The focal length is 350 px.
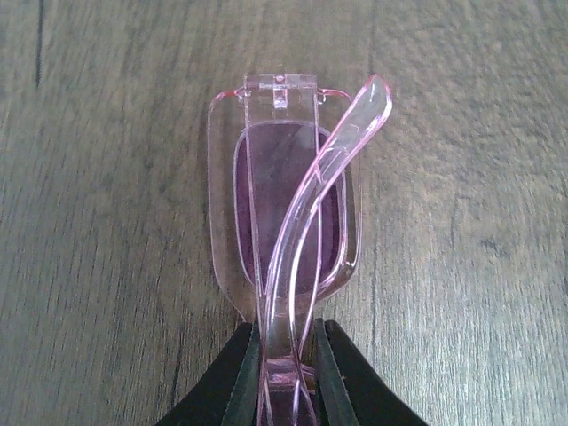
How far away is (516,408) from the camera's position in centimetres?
9.9

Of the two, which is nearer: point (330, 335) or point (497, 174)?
point (330, 335)

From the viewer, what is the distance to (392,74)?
0.115 metres

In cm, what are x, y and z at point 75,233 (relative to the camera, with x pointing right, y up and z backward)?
(-6.8, -0.6, -11.0)

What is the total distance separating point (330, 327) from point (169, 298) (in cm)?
5.3

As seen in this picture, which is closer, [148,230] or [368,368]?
[368,368]

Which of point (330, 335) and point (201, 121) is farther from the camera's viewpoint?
point (201, 121)

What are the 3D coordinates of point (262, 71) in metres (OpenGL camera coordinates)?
(-0.008, 0.048, -0.116)

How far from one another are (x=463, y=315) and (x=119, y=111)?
12.8cm

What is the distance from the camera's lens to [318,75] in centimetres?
11.5

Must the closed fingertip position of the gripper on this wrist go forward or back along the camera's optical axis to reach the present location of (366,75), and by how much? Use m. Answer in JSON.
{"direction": "forward", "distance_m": 0.020}

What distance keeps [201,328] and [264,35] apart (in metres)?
0.098

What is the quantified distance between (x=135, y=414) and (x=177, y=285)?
0.039 metres

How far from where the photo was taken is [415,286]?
0.345 feet

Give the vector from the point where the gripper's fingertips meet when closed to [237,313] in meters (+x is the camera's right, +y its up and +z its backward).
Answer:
(-0.016, 0.005, -0.010)

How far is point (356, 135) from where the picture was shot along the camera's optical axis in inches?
4.28

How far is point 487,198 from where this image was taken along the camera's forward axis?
108 mm

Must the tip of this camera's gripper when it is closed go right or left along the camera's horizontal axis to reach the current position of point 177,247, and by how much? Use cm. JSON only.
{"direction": "left", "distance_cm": 3.5}

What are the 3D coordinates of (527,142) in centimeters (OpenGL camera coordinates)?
(7.7, 2.4, -11.1)

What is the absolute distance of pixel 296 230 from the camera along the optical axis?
10.6 centimetres

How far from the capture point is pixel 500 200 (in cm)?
10.8

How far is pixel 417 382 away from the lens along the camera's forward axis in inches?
3.98

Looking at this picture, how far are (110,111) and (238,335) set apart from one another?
0.286 feet

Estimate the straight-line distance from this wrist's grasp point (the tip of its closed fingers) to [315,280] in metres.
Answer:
0.019

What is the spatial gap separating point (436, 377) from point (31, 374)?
0.398 feet
